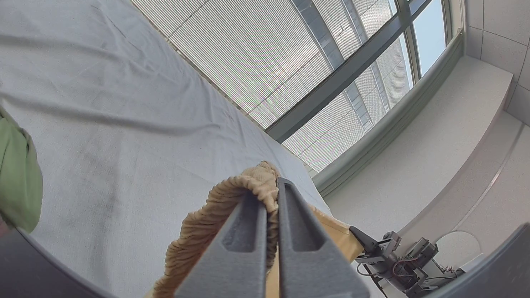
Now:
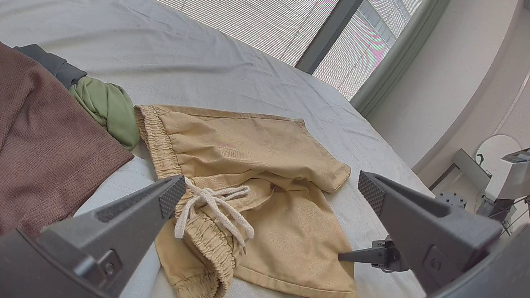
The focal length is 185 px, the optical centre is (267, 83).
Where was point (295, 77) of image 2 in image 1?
[262, 147]
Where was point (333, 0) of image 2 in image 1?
[322, 71]
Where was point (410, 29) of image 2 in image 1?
[390, 118]
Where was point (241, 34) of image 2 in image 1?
[221, 82]
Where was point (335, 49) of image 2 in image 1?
[312, 123]
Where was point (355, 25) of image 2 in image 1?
[337, 104]
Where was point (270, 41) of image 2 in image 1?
[248, 98]
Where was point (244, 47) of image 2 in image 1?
[218, 100]
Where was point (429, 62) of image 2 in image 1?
[400, 154]
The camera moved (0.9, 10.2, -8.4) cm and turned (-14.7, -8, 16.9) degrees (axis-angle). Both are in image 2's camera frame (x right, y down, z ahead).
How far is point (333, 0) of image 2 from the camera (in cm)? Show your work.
In image 1: (322, 71)
Lens distortion: too large to triangulate
Depth ≈ 138.6 cm
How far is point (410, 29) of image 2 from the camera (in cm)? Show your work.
In image 1: (390, 118)
Lens distortion: too large to triangulate
Depth ≈ 152.4 cm
